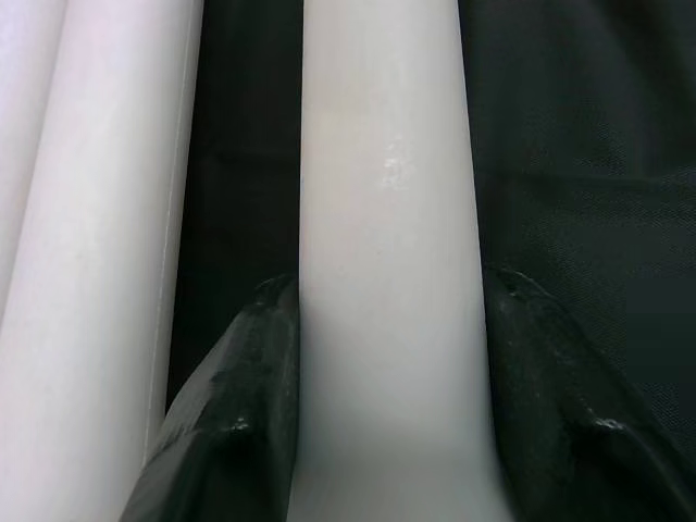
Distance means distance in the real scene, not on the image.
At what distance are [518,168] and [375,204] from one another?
0.05m

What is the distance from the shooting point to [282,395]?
0.209 ft

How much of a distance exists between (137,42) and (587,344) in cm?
12.4

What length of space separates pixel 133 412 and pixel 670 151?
0.443 feet

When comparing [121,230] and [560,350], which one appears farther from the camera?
[121,230]

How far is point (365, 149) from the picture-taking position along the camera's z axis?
0.09 meters

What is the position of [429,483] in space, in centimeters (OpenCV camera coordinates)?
(1.2, 3.6, 7.0)

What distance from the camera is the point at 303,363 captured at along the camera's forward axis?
7.8 centimetres

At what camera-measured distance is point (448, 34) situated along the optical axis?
9.9cm

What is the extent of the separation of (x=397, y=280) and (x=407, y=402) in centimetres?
2.1

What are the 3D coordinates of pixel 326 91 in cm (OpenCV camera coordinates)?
(-0.6, -3.5, 9.3)

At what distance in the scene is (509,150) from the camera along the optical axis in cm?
11.3

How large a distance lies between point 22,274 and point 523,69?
0.13 meters

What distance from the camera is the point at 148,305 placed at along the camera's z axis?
0.327 ft

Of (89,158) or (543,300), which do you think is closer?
(543,300)

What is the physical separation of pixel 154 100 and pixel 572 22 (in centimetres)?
11.2

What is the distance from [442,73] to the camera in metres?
0.10

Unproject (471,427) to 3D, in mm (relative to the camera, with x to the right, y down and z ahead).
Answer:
(19, 28, 74)

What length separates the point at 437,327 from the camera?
0.08 meters

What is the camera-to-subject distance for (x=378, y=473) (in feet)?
0.23
